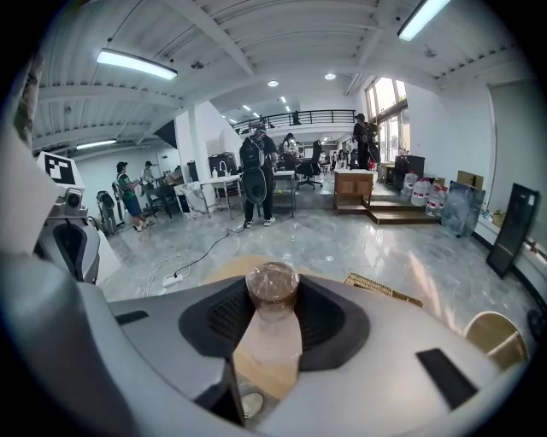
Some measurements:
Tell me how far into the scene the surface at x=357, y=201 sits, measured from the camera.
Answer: 7.7ft or so.
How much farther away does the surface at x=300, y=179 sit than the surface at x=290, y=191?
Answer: by 3.4ft
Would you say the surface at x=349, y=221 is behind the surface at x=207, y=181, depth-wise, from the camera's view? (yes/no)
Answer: no
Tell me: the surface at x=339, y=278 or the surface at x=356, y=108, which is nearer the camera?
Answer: The surface at x=339, y=278 is in front.
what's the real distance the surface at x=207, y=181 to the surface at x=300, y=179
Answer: Just about 7.8ft.
